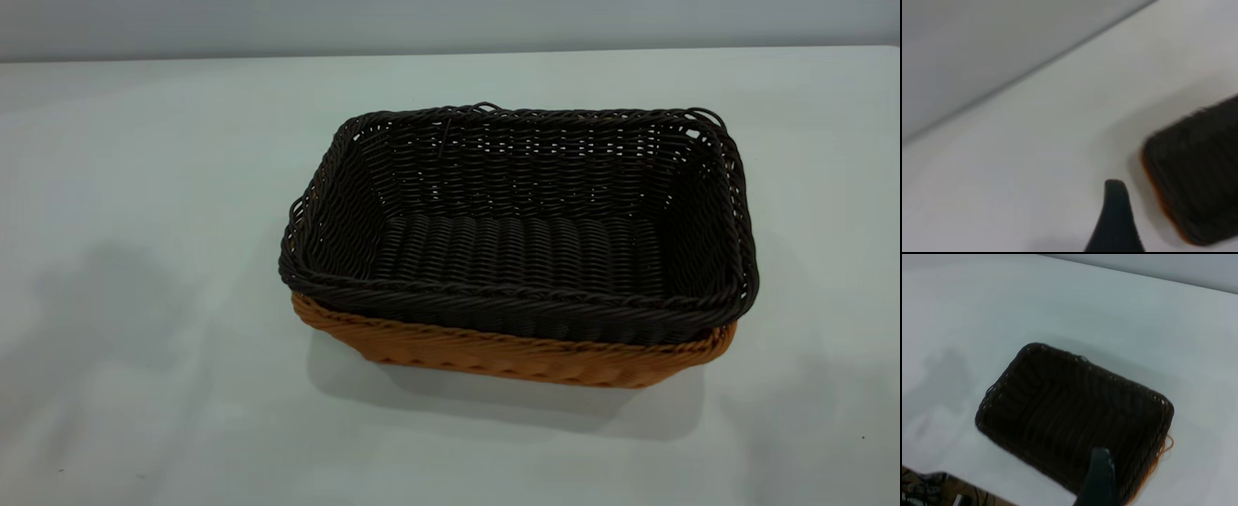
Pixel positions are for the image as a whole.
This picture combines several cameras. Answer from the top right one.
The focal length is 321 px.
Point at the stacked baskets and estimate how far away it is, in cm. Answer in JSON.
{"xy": [1196, 178], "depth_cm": 54.2}
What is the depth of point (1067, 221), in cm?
62.5
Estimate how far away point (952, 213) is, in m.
0.64
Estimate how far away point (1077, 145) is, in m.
0.68
